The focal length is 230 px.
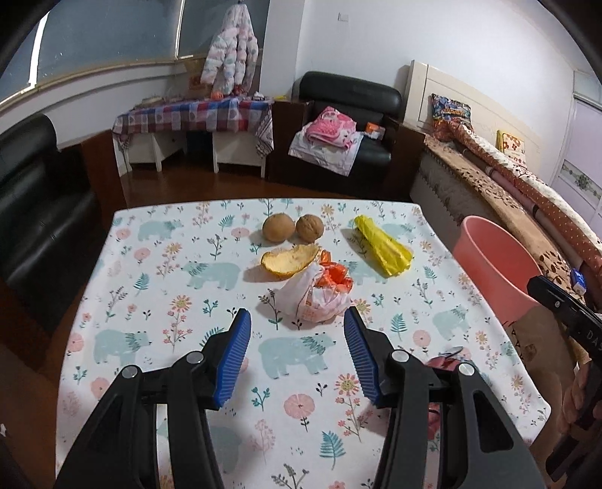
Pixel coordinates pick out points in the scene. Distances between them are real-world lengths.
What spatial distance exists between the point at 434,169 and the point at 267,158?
100.0 cm

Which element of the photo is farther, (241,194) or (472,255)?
(241,194)

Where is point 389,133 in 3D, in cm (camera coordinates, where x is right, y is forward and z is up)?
(57.3, 124.0, 76.7)

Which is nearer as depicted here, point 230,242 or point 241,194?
point 230,242

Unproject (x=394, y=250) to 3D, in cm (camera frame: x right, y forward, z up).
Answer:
(11.6, 26.6, 0.6)

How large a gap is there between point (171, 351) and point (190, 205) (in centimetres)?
21.4

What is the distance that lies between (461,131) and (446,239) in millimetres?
857

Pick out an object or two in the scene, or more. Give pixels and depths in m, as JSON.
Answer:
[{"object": "crumpled white-and-orange plastic bag", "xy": [315, 295], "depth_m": 0.190}]

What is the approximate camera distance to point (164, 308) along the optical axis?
7.63 inches

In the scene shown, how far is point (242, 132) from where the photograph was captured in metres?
1.291

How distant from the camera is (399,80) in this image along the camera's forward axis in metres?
1.394

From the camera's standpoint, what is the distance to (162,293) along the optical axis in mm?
206

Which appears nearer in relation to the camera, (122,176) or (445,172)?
(445,172)

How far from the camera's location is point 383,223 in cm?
34.7

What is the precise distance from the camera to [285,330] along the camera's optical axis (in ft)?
0.656

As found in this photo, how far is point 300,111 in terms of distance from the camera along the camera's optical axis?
112.6cm

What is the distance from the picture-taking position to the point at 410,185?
1297 millimetres

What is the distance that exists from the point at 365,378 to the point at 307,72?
2.011m
